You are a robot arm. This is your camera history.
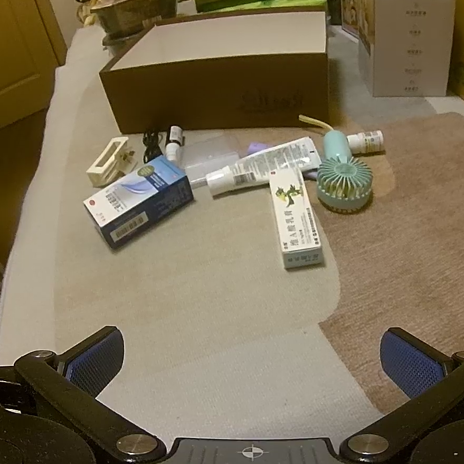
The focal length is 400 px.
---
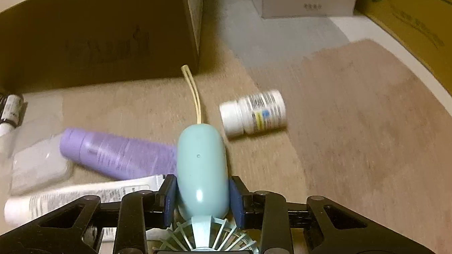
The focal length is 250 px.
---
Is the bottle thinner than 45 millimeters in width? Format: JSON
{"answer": true}

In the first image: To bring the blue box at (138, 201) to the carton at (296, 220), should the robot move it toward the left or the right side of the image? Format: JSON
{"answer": "right"}

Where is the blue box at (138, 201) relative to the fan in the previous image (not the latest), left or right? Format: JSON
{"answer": "left"}

